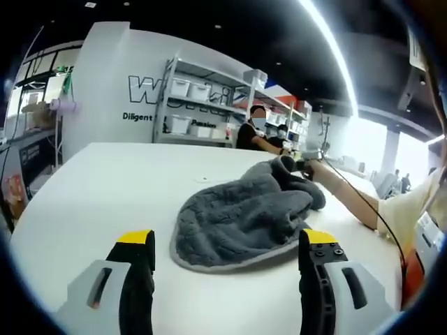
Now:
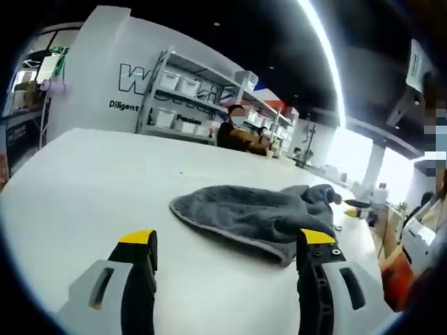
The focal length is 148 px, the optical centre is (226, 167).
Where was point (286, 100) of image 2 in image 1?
[297, 95]
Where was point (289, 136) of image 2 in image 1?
[304, 130]
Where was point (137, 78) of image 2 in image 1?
[147, 88]
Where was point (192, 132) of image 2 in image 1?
[208, 136]
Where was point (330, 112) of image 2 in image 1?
[341, 102]
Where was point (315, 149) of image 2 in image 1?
[331, 140]
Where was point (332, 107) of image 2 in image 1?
[343, 96]
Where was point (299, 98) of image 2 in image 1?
[310, 91]
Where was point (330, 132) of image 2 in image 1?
[344, 122]
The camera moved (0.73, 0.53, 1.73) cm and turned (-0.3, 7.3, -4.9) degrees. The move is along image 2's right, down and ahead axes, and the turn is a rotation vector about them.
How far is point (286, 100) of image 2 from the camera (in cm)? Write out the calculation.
Match in image 1: (297, 95)
Lens distortion: too large to triangulate
Depth ≈ 461.6 cm
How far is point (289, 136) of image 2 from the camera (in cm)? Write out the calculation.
Match in image 1: (304, 130)
Lens distortion: too large to triangulate
Depth ≈ 475.2 cm
